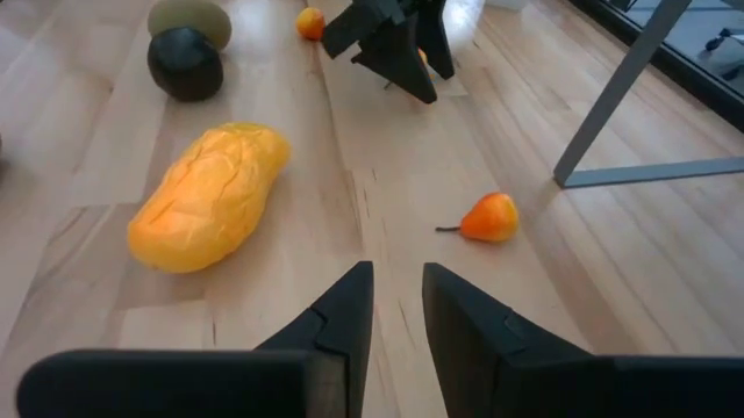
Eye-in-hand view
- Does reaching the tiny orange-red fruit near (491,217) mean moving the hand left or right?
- right
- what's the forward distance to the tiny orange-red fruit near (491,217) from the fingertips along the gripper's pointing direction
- 12.0 cm
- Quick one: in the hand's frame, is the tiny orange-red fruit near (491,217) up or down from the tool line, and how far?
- down 2.9 cm
